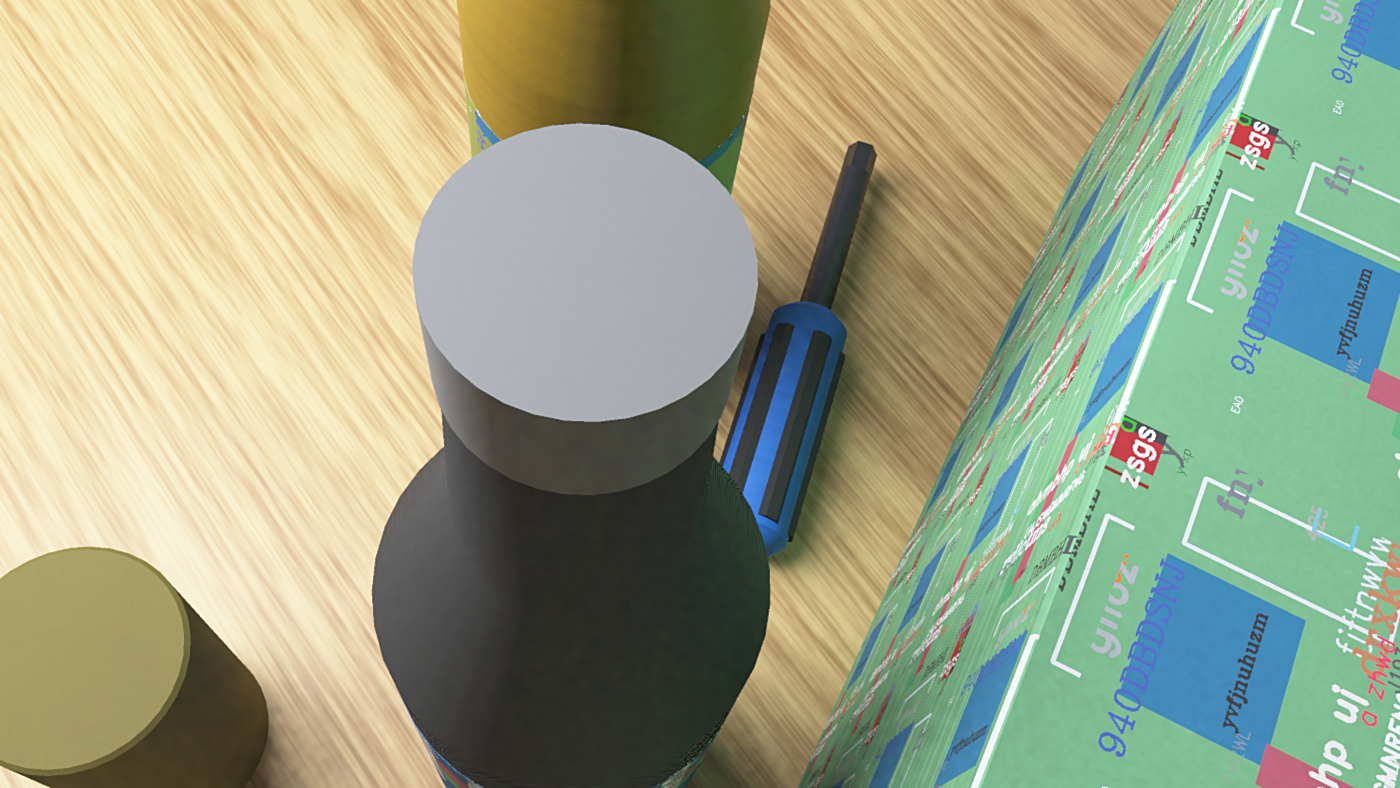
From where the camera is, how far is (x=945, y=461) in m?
0.360

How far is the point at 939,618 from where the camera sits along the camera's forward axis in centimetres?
22.3

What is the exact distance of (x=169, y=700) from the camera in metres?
0.243

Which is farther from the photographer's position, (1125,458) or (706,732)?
(706,732)

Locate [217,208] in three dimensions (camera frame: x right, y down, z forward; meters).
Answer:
(-0.139, -0.053, 0.376)

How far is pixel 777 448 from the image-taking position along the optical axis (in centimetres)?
33.7

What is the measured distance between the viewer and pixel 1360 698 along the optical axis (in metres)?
0.146

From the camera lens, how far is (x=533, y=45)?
0.230m

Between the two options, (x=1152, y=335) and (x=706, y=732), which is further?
(x=706, y=732)

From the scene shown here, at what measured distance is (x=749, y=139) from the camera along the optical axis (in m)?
0.405

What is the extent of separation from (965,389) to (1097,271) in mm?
137

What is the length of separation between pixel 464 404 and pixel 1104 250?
165 millimetres

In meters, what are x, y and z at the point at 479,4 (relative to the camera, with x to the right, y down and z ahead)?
(-0.040, -0.070, 0.235)

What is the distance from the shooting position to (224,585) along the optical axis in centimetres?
33.0

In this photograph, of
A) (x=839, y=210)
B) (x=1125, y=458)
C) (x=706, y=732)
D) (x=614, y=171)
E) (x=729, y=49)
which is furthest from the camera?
(x=839, y=210)

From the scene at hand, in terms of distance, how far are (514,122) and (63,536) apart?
0.573 feet

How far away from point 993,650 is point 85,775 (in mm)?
173
